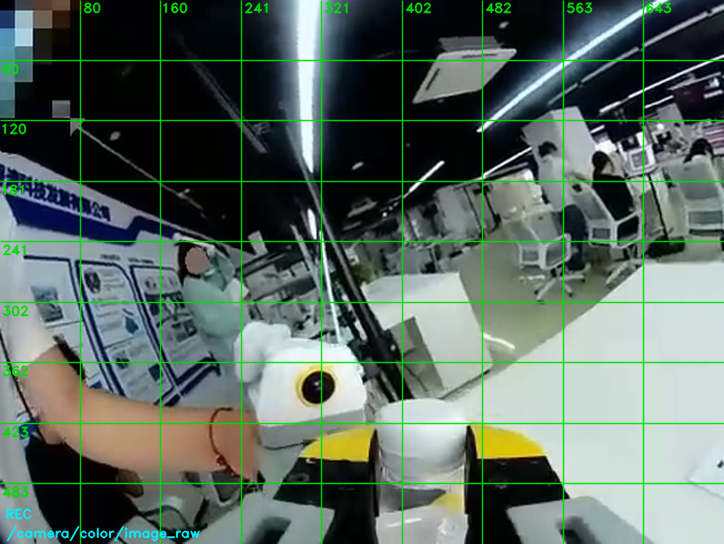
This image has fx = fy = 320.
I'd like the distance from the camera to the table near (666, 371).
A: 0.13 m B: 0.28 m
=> B: 0.28 m
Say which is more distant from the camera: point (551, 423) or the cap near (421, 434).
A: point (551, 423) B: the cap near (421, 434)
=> A: point (551, 423)
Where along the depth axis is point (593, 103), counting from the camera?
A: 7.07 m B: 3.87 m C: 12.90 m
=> B: 3.87 m
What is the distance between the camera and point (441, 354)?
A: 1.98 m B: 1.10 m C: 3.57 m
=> A: 1.98 m
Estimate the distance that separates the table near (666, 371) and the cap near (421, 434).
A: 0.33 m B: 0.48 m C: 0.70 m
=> B: 0.48 m
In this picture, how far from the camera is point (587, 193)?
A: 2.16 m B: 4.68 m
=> A: 2.16 m
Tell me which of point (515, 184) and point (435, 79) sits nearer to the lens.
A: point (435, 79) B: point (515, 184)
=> A: point (435, 79)
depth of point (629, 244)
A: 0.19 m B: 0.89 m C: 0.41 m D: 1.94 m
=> D: 1.94 m
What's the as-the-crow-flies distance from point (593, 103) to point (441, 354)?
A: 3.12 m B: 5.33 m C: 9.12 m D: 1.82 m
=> B: 5.33 m
